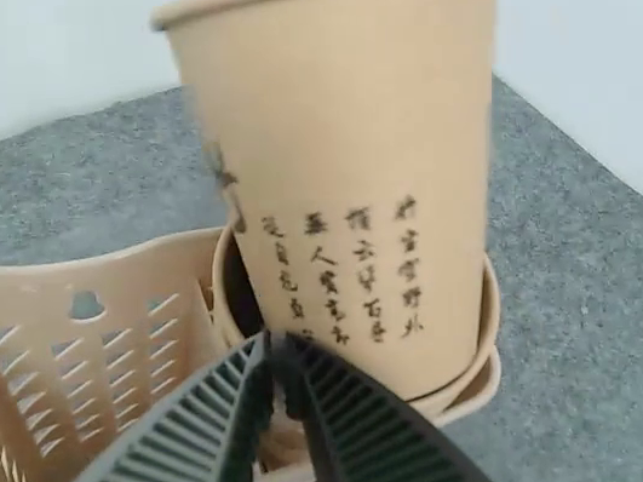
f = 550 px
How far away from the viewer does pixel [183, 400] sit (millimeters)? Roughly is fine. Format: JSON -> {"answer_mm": 100}
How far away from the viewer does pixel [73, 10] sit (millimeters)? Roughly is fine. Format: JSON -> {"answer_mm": 346}
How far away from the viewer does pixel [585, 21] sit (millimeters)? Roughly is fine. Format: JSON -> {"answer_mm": 482}
